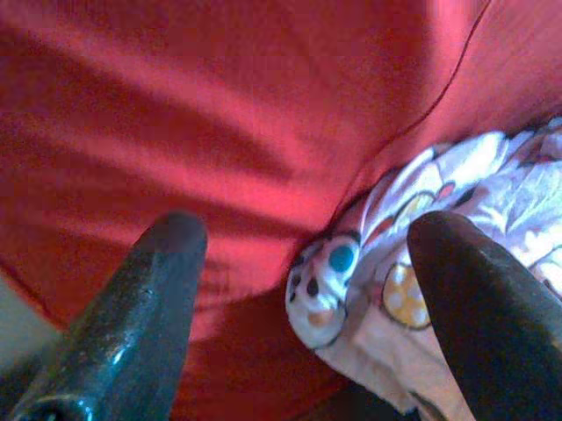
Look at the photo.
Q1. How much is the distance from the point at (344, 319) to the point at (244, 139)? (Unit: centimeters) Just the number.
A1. 25.5

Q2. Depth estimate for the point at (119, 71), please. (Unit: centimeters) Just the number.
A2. 10.3

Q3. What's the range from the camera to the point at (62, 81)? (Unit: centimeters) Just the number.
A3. 9.9

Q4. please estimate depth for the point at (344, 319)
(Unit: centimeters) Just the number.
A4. 34.9

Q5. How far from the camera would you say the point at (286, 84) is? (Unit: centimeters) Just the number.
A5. 13.5

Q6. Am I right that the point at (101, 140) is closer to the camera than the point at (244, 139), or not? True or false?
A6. true

